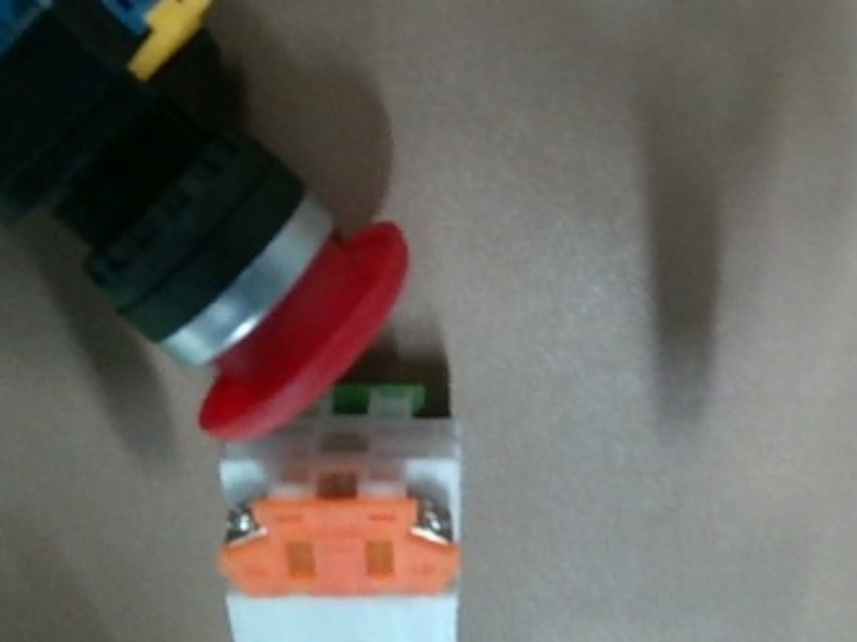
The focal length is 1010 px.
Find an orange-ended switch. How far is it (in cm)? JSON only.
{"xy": [322, 547], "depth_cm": 15.0}
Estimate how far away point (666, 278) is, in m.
0.160
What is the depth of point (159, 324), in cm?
12.5
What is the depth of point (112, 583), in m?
0.193
